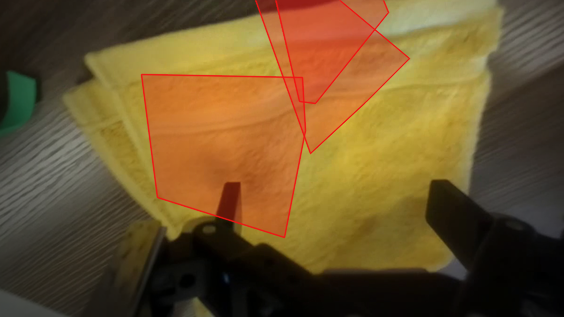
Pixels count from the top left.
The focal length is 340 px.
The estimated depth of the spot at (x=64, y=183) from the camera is 18.7 centimeters.
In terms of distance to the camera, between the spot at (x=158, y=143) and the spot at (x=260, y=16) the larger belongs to the spot at (x=158, y=143).
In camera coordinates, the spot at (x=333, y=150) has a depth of 16.2 centimeters.
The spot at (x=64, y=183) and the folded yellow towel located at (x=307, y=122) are 13.7 centimeters apart.
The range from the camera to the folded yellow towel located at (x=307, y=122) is 15.3 centimeters.
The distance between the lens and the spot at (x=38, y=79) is 14.9 centimeters.
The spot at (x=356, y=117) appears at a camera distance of 15.5 centimeters.
